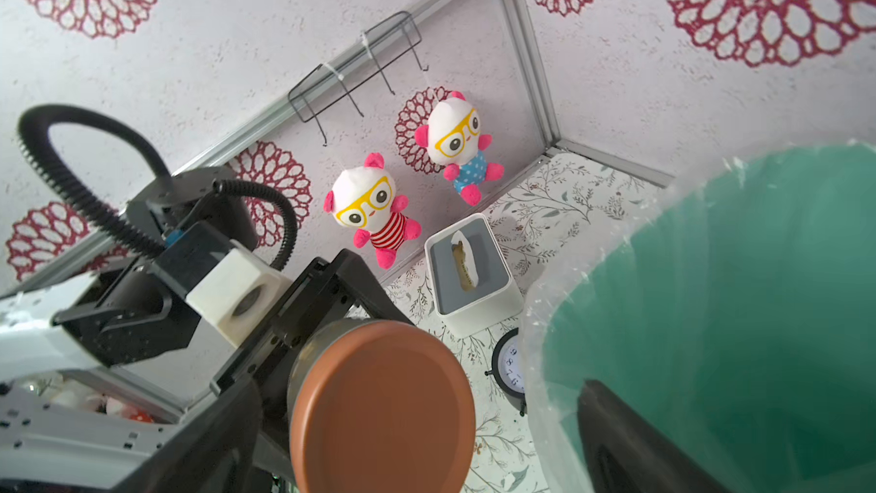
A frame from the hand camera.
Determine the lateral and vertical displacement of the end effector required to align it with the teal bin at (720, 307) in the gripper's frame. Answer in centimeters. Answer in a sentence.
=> The sideways and vertical offset from the gripper's axis to the teal bin at (720, 307) is 19.9 centimeters to the right and 6.1 centimeters down.
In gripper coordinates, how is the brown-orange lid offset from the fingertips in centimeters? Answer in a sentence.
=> For the jaws to reach the brown-orange lid, they need to travel 1.5 centimeters to the left, 3.6 centimeters down and 1.8 centimeters forward.
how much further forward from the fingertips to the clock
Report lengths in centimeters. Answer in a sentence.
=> In the gripper's forward direction, the gap from the tips to the clock measures 23.7 centimeters.
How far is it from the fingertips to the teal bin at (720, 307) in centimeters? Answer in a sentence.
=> The straight-line distance between the gripper tips and the teal bin is 23.5 centimeters.
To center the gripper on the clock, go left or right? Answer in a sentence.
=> To line up with the clock, the gripper must shift right.
